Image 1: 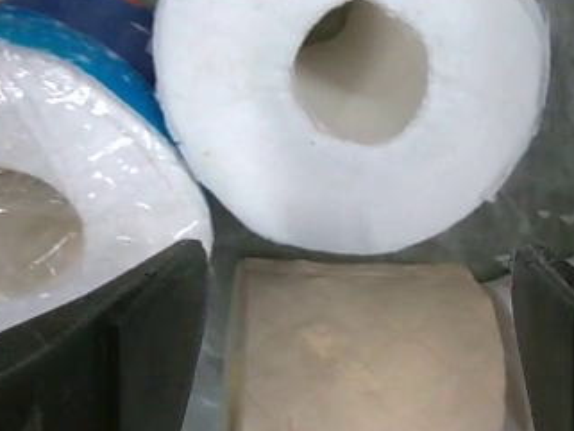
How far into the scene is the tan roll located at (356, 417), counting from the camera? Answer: 10.6 inches.
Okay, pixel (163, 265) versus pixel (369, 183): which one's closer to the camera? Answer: Pixel (163, 265).
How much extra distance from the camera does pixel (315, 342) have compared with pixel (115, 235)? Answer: 2.6 inches.
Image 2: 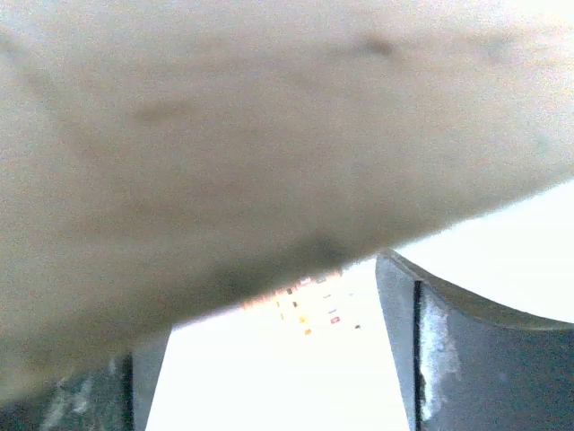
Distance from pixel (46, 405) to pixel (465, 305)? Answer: 3.7 inches.
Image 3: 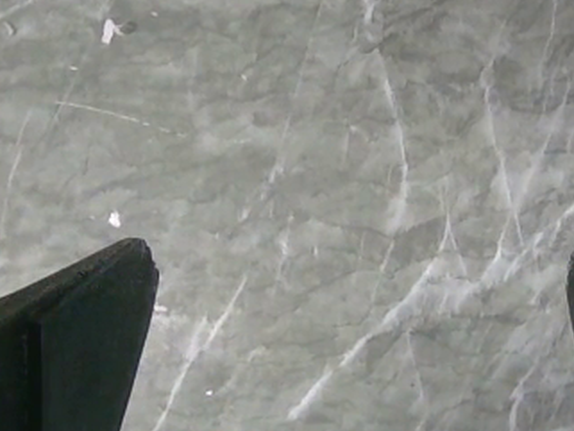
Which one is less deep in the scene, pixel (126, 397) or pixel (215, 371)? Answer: Pixel (126, 397).
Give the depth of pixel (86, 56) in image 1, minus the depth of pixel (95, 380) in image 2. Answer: 4.5 inches.
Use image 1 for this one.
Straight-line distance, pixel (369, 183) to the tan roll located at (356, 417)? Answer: 4.3 inches.
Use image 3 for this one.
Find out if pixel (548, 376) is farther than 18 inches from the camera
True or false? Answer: False.
